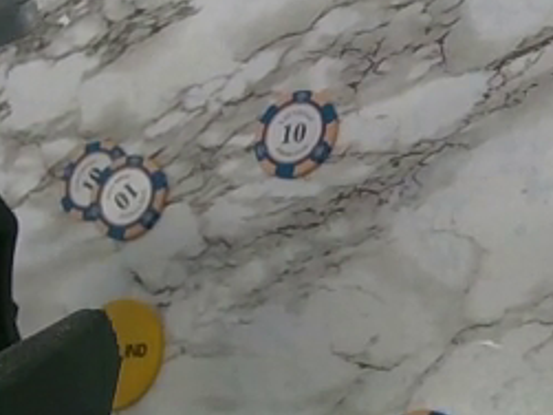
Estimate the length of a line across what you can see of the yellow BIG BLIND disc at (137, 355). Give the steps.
True size ≈ 4.3 cm
Opposite edges: (132, 300), (141, 397)
Size in the image = √((141 − 132)² + (397 − 300)²) = 97 px
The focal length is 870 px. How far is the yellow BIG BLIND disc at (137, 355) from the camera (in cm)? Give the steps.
Depth = focal length × true size / size in the image = 870 × 4.3 / 97 = 38.6 cm
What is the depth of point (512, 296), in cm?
31.0
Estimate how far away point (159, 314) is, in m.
0.37
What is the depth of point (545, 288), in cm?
30.6
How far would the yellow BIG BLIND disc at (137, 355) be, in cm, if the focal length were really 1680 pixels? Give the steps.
Depth = focal length × true size / size in the image = 1680 × 4.3 / 97 = 74.5 cm
